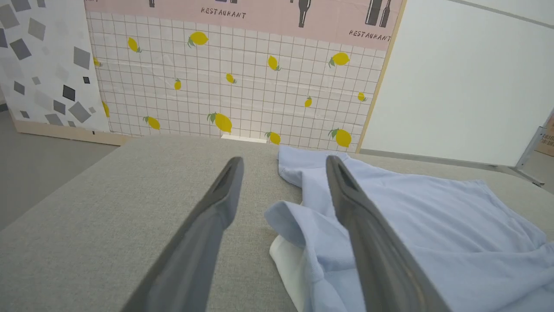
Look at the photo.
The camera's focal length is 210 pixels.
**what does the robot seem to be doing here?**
it seems to be handling or folding a light blue piece of cloth.

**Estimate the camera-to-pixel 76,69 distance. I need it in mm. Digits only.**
917

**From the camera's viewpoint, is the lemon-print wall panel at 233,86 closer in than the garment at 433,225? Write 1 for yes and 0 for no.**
0

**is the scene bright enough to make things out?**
yes, it's evenly lit

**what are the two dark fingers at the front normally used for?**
gripping and picking things up

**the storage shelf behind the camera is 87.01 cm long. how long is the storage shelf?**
87.01 cm

